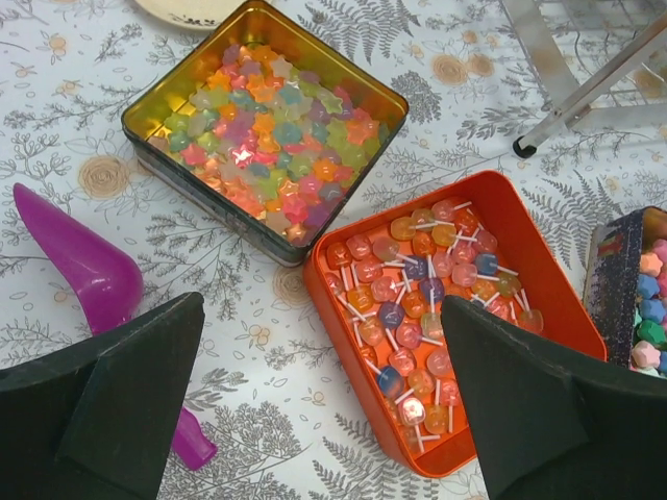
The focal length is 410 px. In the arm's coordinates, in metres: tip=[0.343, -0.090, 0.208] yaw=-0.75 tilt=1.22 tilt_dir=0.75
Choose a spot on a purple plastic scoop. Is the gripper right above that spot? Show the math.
Purple plastic scoop: at (102, 275)
Spot straight below the gripper: (276, 352)
Gap right in the picture ≈ -0.121 m
Gap up in the picture ≈ 0.040 m
Picture right, in the arm's axes = (cos(yaw), sin(yaw)) = (cos(-0.75), sin(-0.75)) = (0.732, -0.682)
Picture up, in the arm's axes = (-sin(yaw), cos(yaw)) = (0.682, 0.732)
Move = gap right × picture right + gap up × picture up = -0.121 × (0.732, -0.682) + 0.040 × (0.682, 0.732) = (-0.061, 0.112) m
Goal = tip + move = (0.343, -0.090) + (-0.061, 0.112) = (0.282, 0.022) m
Length of the move = √((-0.061)² + 0.112²) = 0.128 m
Lined up (within 0.02 m)? 0.128 ≥ 0.02, so no
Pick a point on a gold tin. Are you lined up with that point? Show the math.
Gold tin: at (255, 23)
Spot straight below the gripper: (276, 352)
Gap right in the picture ≈ -0.037 m
Gap up in the picture ≈ 0.287 m
Picture right, in the arm's axes = (cos(yaw), sin(yaw)) = (cos(-0.75), sin(-0.75)) = (0.732, -0.682)
Picture up, in the arm's axes = (-sin(yaw), cos(yaw)) = (0.682, 0.732)
Move = gap right × picture right + gap up × picture up = -0.037 × (0.732, -0.682) + 0.287 × (0.682, 0.732) = (0.169, 0.235) m
Goal = tip + move = (0.343, -0.090) + (0.169, 0.235) = (0.512, 0.145) m
Length of the move = √(0.169² + 0.235²) = 0.289 m
Lined up (within 0.02 m)? 0.289 ≥ 0.02, so no
